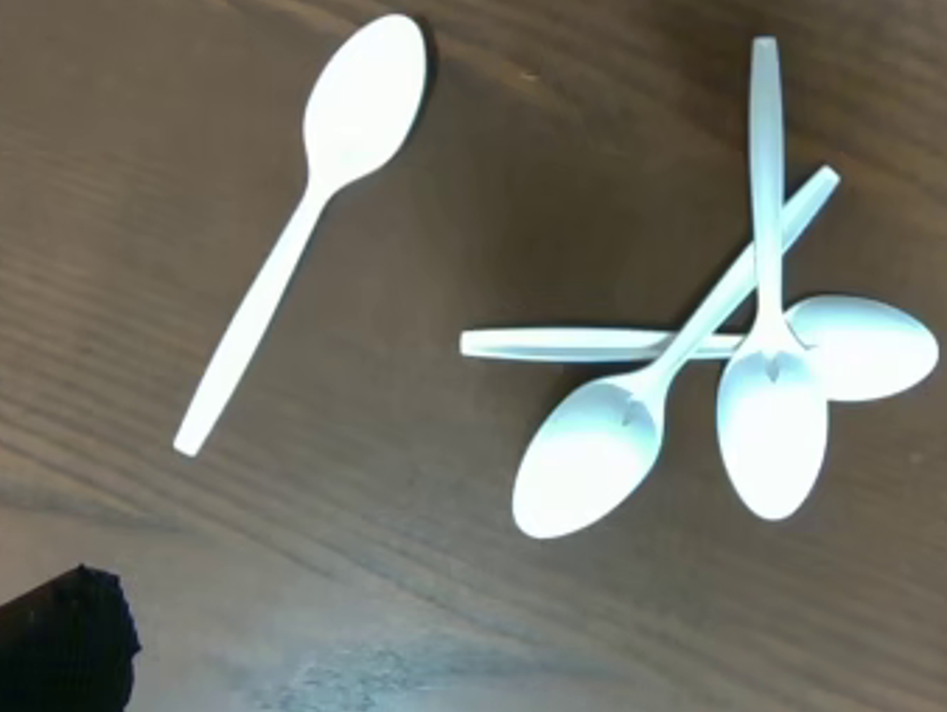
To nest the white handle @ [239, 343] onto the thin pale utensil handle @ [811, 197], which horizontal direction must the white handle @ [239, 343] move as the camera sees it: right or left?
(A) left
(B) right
B
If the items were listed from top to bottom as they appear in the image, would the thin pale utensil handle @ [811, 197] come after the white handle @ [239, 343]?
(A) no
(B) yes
A
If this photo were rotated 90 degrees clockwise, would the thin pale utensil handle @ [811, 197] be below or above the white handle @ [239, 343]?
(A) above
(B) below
B
